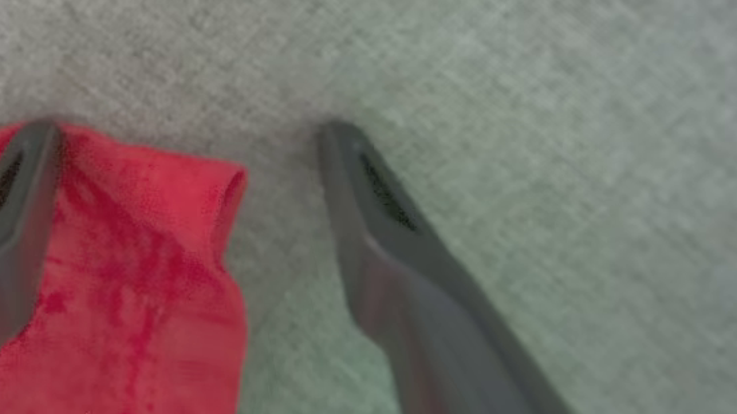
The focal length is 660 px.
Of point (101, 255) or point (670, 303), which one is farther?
point (670, 303)

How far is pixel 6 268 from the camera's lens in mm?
71

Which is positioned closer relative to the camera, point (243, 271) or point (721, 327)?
point (243, 271)

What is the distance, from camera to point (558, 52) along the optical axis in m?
0.10

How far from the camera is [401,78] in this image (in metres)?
0.09

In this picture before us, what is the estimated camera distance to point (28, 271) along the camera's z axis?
3.06 inches

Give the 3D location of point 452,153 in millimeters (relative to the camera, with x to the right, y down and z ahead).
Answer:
(11, -8, 100)

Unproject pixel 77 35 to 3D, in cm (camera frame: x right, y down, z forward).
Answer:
(-3.7, -2.2, 7.9)

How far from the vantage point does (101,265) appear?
9.5 centimetres

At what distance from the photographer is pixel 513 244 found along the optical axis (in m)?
0.11

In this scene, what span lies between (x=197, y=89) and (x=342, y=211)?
0.03m

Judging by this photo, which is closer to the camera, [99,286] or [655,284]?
[99,286]

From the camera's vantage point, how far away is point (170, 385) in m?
0.10

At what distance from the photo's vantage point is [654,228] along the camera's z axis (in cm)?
11.4

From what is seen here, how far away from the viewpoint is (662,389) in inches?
5.04

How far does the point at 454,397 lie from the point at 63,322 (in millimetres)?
60

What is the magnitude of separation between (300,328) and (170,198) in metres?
0.03

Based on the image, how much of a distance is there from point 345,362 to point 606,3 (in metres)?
0.06

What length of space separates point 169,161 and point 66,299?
0.03 meters

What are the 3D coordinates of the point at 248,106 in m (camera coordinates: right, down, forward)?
(-0.016, -0.014, 0.089)

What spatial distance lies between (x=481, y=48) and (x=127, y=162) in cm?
5.1
